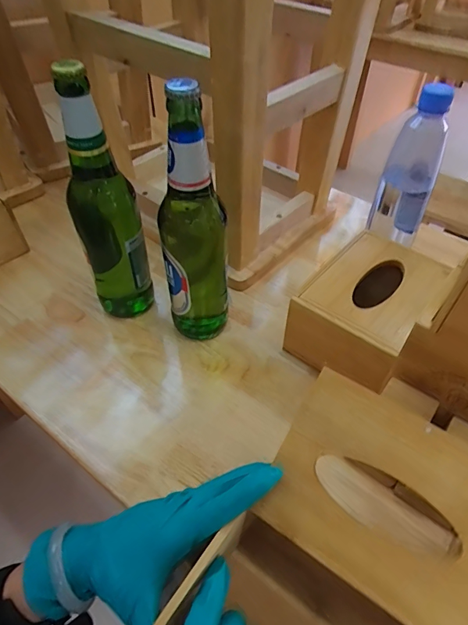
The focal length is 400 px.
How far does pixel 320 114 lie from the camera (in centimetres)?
52.4

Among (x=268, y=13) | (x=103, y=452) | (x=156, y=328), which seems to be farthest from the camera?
(x=156, y=328)

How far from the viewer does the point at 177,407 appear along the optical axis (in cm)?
42.3

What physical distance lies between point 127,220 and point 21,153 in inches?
16.21

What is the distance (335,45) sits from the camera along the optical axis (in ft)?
1.60

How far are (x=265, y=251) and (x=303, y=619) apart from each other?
42.3 centimetres

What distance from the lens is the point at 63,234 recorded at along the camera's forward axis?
591mm

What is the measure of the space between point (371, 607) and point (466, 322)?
224 millimetres

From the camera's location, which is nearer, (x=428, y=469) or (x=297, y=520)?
(x=428, y=469)

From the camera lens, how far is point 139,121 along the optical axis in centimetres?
74.6

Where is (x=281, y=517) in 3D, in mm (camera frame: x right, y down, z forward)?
(32, 140, 267)

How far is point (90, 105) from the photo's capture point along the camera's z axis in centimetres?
36.0

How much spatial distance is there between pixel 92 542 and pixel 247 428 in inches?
6.75

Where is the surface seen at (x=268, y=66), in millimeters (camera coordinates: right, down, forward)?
(46, -322, 551)

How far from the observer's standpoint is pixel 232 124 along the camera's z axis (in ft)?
1.32

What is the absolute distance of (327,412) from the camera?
267mm

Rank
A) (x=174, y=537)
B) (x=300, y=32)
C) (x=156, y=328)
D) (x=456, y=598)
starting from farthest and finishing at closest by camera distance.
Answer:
1. (x=300, y=32)
2. (x=156, y=328)
3. (x=174, y=537)
4. (x=456, y=598)

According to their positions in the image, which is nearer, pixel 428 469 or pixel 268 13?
pixel 428 469

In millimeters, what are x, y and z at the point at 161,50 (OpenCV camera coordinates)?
(-102, -369, 597)

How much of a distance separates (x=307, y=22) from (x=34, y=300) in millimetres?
508

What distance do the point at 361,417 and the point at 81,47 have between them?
1.711 ft

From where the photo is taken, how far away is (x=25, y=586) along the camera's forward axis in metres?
0.29

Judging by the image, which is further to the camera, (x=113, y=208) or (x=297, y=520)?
(x=113, y=208)
